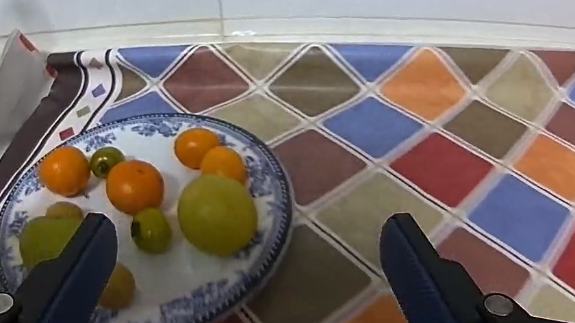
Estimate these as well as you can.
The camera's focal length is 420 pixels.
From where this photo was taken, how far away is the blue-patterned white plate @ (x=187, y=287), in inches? 9.1
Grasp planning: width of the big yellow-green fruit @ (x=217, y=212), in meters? 0.049
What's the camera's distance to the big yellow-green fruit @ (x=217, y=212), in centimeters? 24.0
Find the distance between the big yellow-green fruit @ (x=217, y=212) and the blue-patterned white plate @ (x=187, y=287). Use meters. 0.050
